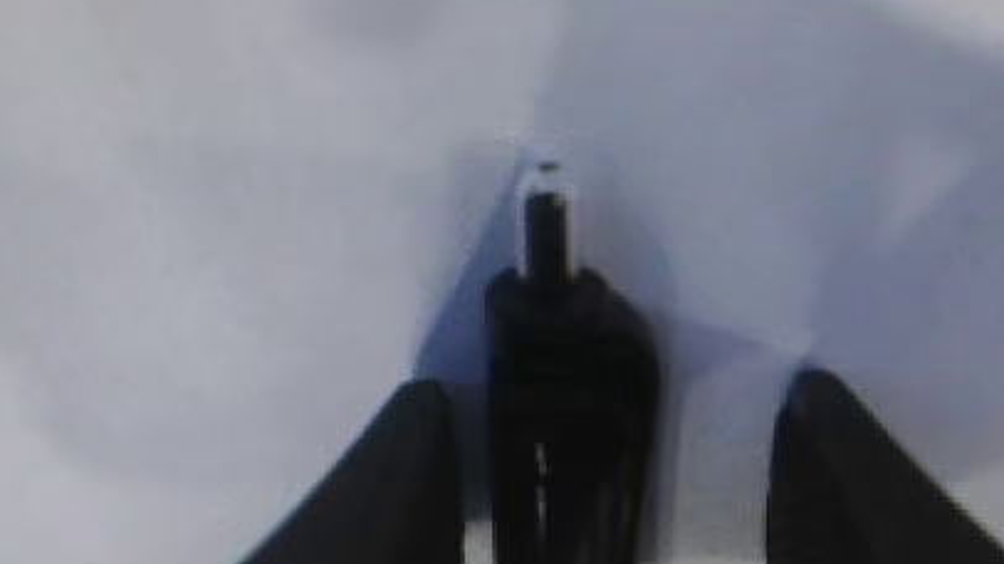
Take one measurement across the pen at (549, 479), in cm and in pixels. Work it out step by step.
Real span ≈ 1.4 cm
Endpoints: (491, 481), (645, 478)
Span in the image = sqrt((645 - 491)^2 + (481 - 478)^2) = 154 px
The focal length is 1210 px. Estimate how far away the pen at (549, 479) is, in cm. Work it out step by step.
Distance = focal length * real span / span in the image = 1210 * 1.4 / 154 = 11.0 cm
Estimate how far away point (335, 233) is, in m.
0.11
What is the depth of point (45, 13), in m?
0.11
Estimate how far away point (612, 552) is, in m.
0.12
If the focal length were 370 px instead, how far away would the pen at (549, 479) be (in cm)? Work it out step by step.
Distance = focal length * real span / span in the image = 370 * 1.4 / 154 = 3.4 cm
